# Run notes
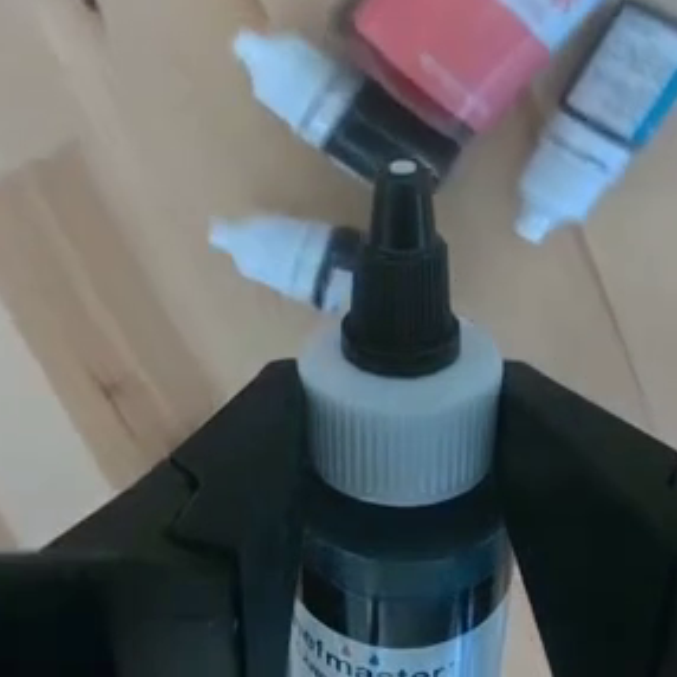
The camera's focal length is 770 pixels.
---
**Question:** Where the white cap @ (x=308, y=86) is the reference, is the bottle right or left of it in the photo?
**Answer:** right

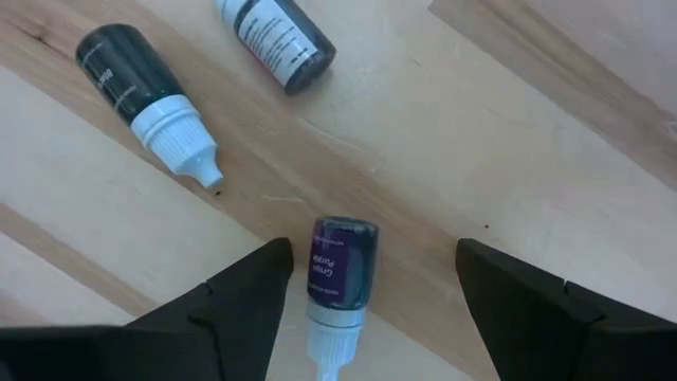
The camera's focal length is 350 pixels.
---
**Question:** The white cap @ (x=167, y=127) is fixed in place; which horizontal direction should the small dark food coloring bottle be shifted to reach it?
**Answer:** left

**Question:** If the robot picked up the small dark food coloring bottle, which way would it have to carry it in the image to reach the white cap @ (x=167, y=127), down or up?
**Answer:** up

